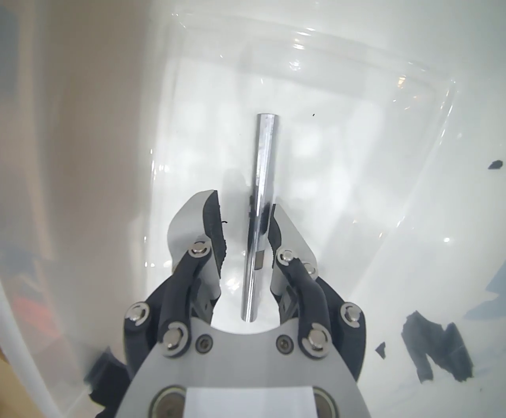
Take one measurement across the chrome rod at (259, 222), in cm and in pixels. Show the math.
Physical size: about 15.5 cm
Edges: (251, 322), (268, 113)
Size in pixels = sqrt((268 - 251)^2 + (322 - 113)^2) = 210 px
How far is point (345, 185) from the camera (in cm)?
11.8
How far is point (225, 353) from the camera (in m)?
0.057
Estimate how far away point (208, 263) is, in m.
0.083
